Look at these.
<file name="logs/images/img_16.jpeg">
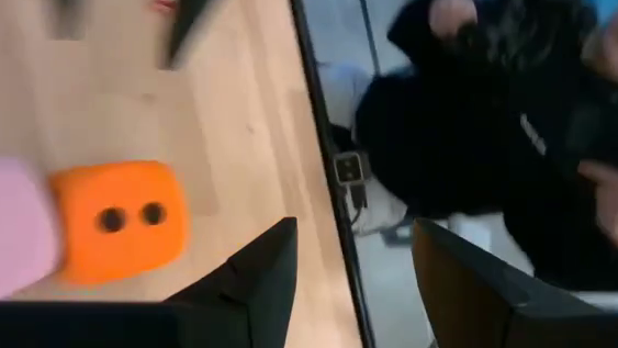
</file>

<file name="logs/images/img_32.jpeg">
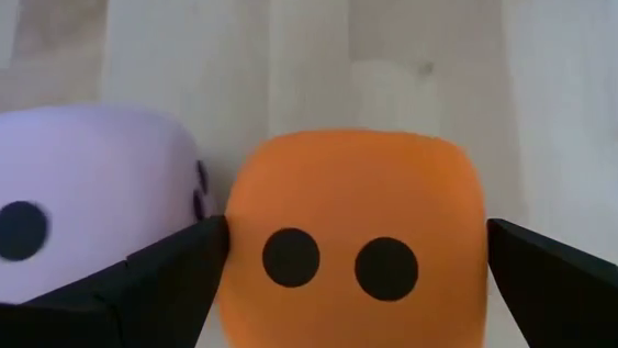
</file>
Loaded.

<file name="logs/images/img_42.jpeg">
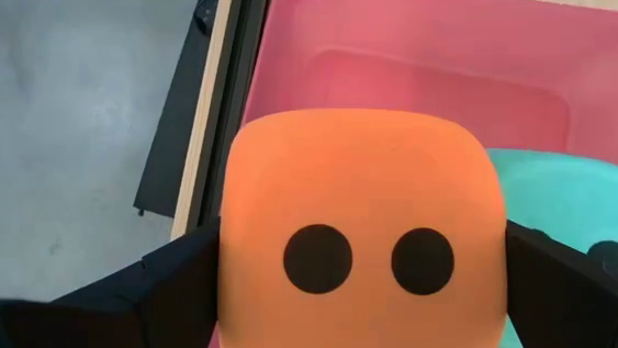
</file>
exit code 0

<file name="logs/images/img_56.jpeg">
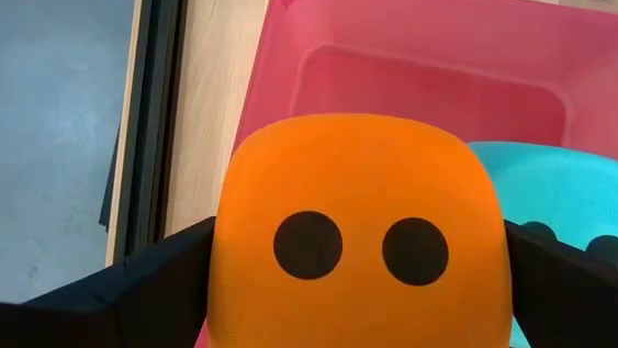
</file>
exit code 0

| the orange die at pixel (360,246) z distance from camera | 8.6 cm |
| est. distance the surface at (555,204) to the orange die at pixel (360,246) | 9.7 cm |
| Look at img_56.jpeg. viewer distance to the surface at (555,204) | 13.5 cm |
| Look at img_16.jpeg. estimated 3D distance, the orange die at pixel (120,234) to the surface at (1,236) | 6.5 cm |
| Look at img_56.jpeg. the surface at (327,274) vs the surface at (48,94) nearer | the surface at (327,274) |
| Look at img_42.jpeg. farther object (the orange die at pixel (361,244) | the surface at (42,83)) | the surface at (42,83) |
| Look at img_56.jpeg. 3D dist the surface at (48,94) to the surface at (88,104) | 14.9 cm |
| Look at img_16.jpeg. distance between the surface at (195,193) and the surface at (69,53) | 16.4 cm |
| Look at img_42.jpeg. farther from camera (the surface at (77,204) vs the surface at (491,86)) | the surface at (77,204) |
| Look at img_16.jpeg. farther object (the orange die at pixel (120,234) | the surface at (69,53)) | the surface at (69,53) |
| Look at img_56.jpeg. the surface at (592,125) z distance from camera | 23.6 cm |
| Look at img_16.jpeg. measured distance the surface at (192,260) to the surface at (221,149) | 12.1 cm |
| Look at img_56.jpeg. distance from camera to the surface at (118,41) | 122.9 cm |
